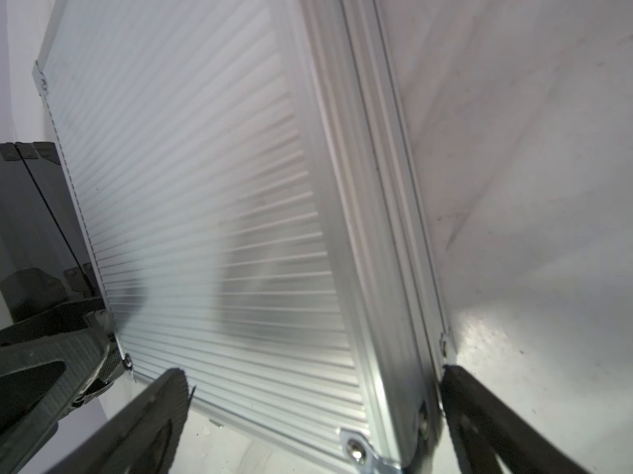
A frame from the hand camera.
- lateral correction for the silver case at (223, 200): left
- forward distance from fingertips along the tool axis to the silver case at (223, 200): 0.032 metres
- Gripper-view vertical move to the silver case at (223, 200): up
